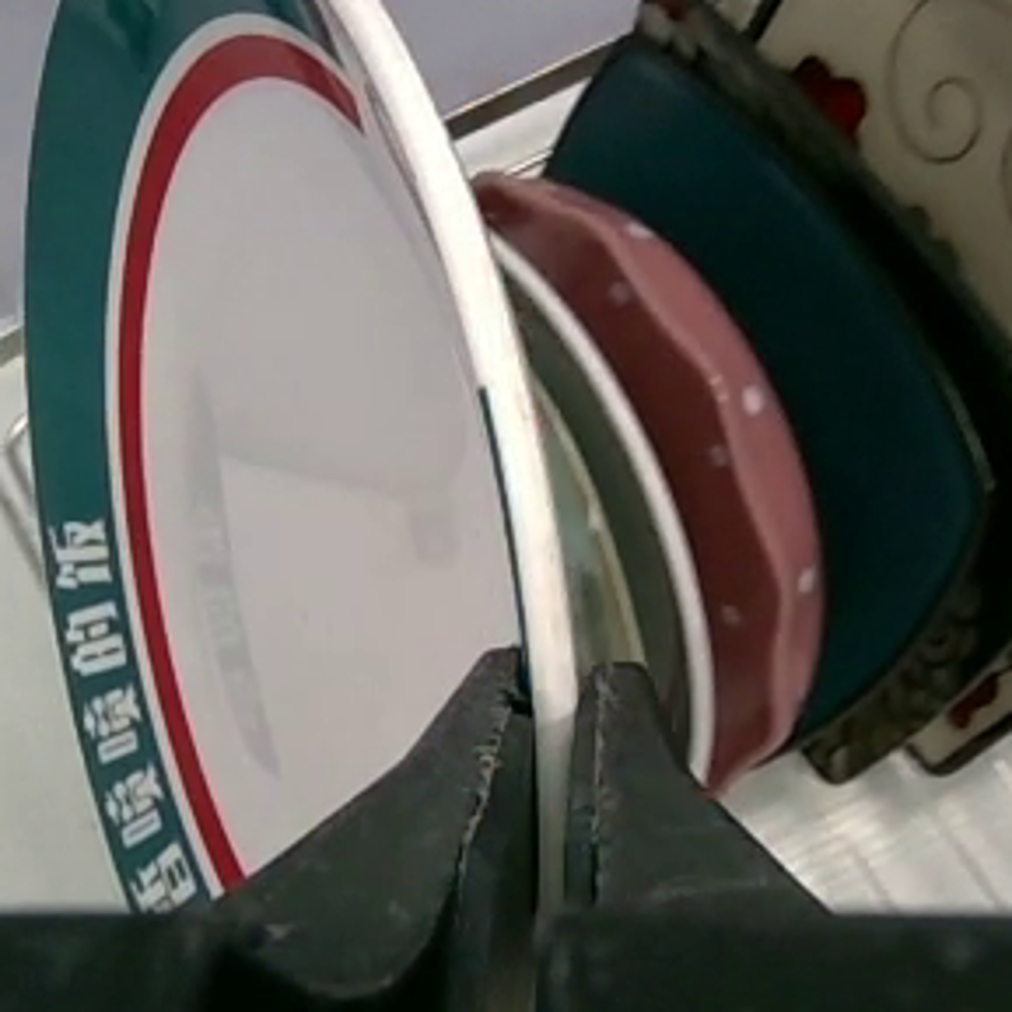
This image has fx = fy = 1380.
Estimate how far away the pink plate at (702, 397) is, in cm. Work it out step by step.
Actual size ~ 14.6 cm
Opposite edges: (588, 198), (794, 723)
Size in pixels = sqrt((794 - 588)**2 + (723 - 198)**2) = 564 px
Depth = focal length * actual size / size in pixels = 1380 * 14.6 / 564 = 35.7 cm
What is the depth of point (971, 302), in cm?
31.3
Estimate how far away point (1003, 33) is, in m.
0.359
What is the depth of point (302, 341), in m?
0.218
